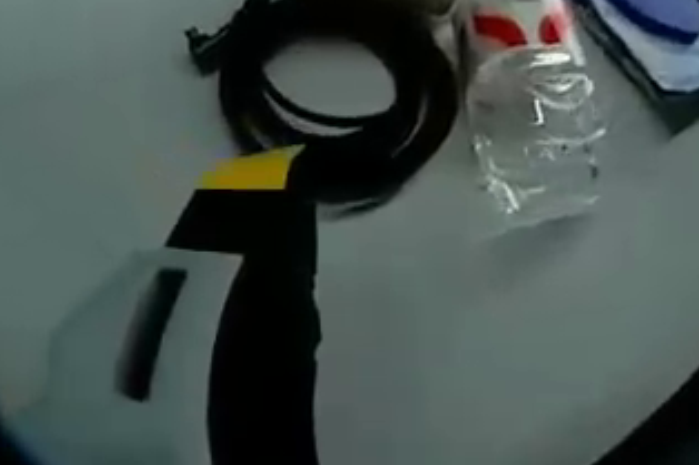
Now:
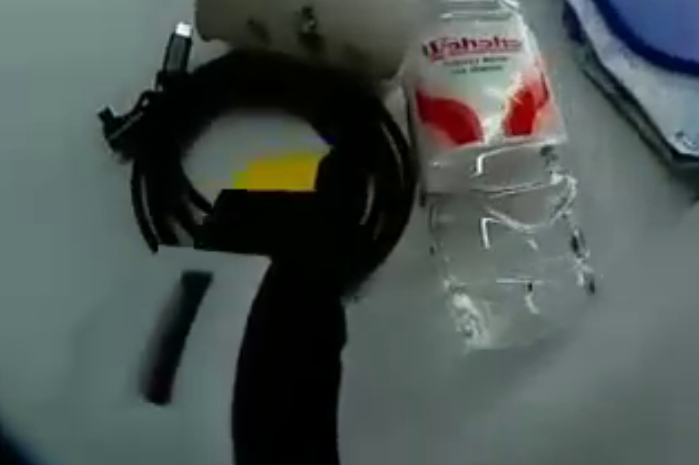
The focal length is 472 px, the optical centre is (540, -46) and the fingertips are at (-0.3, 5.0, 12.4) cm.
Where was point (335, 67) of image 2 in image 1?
out of view
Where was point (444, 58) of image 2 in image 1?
out of view
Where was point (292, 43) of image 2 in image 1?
out of view
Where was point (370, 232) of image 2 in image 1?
[420, 137]
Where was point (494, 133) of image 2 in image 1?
[534, 44]
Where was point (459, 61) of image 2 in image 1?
out of view
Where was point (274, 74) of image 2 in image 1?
[344, 8]
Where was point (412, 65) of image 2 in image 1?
out of view
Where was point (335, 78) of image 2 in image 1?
[395, 13]
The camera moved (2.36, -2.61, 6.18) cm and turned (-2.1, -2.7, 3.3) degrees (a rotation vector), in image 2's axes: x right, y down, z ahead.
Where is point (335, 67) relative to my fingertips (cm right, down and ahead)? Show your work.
Same point in image 1: out of view, so can't triangulate
Depth ~ 16.8 cm
Right of the camera ~ -8.0 cm
Down from the camera ~ 4.4 cm
Offset = (right, down, depth) - fingertips = (-8.0, 4.4, 16.8) - (-0.3, 5.0, 12.4) = (-7.7, -0.6, 4.4) cm
Is that point where the fingertips would close? no
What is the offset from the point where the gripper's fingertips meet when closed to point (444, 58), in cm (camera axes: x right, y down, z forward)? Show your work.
Same point in image 1: out of view, so can't triangulate
Depth ~ 15.9 cm
Right of the camera = (x - centre x) * depth / focal length = (444 - 540) * 15.9 / 472 = -3.2 cm
Down from the camera = (y - centre y) * depth / focal length = (58 - (-46)) * 15.9 / 472 = 3.5 cm
Offset = (right, down, depth) - fingertips = (-3.2, 3.5, 15.9) - (-0.3, 5.0, 12.4) = (-2.9, -1.5, 3.5) cm
Is that point where the fingertips would close? no
